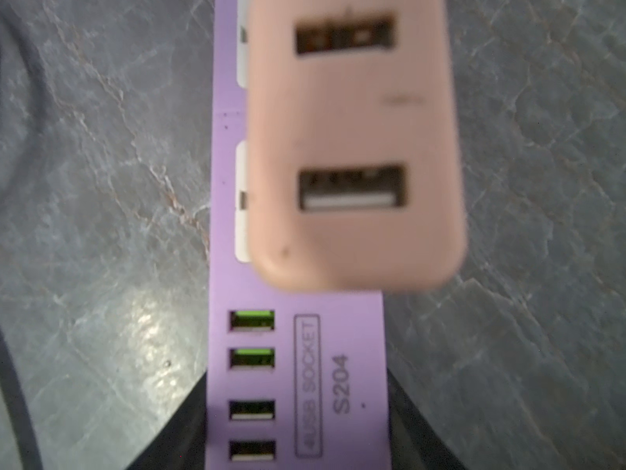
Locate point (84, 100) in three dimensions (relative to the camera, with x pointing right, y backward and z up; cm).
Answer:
(-10.2, -10.9, 5.6)

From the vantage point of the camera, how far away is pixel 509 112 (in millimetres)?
114

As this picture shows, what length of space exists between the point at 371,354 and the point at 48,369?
4.94 inches

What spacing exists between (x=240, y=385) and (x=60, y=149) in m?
0.122

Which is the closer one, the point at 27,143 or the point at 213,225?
the point at 213,225

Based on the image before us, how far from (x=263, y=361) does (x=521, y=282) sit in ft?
0.332

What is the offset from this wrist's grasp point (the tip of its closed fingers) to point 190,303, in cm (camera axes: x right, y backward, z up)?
(-4.1, -0.8, 2.2)

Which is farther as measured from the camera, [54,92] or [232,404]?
[54,92]

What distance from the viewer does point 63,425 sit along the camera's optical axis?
0.323 feet

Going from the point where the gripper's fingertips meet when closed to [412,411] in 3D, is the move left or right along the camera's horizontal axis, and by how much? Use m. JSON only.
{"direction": "right", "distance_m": 0.034}

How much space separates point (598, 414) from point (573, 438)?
0.040ft

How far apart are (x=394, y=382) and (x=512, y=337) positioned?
55 mm

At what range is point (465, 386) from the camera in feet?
0.342

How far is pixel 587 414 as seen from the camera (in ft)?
0.345

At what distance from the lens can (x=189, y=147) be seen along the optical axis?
0.109m

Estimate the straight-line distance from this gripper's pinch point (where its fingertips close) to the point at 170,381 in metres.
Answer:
0.048

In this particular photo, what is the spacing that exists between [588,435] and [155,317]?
16.6cm

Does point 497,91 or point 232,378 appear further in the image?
point 497,91

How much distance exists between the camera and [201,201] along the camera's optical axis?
0.107 m

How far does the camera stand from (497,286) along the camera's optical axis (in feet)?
0.354

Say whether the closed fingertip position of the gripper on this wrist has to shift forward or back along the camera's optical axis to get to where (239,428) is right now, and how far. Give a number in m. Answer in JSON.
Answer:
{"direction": "back", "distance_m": 0.025}

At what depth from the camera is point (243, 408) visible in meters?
0.071

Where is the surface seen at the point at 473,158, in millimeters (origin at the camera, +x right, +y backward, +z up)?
(65, -112, 30)

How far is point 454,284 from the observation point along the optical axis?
0.352 ft

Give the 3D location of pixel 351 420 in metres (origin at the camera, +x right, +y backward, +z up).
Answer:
(0.010, -0.071, -0.045)
